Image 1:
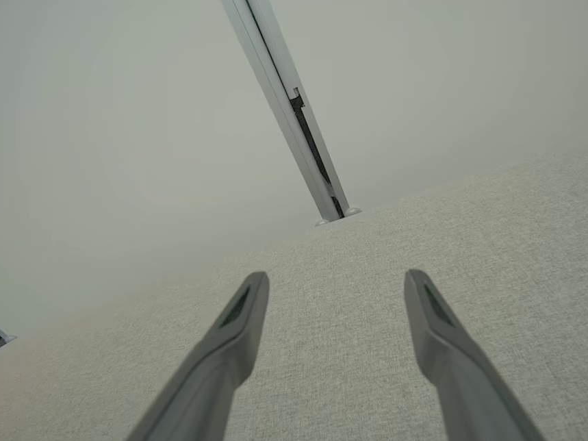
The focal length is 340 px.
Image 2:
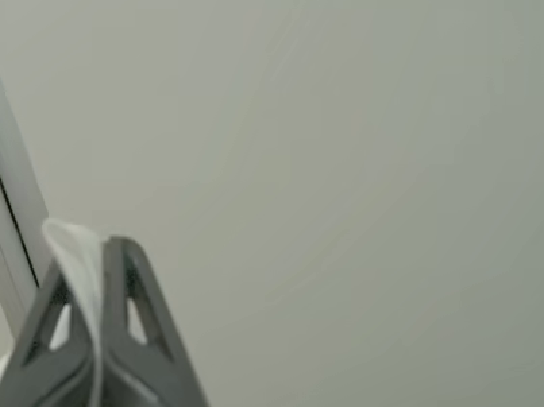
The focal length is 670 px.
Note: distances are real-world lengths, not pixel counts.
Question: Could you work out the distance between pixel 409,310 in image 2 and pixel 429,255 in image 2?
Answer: I get 5.4 centimetres.

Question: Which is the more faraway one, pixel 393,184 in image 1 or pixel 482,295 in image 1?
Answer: I think pixel 393,184 in image 1.

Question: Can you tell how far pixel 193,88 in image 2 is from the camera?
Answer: Somewhere near 60.8 centimetres.

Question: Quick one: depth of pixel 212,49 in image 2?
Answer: Roughly 60.7 centimetres.

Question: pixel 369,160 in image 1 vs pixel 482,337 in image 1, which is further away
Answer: The more distant is pixel 369,160 in image 1.

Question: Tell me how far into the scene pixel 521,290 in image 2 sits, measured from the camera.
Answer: Close to 67.8 centimetres.

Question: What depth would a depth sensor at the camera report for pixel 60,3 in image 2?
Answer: That's 57.6 centimetres.

